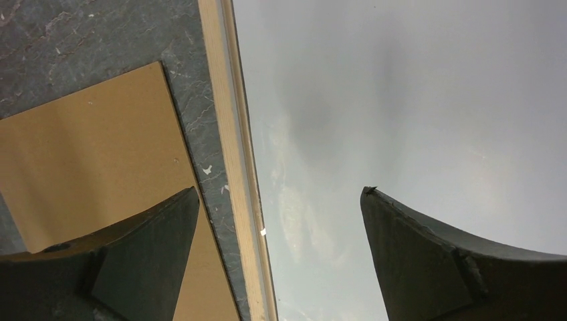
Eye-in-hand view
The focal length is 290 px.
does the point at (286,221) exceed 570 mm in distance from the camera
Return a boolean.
false
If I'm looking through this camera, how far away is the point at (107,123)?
about 289 mm
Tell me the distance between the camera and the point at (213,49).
about 214 mm
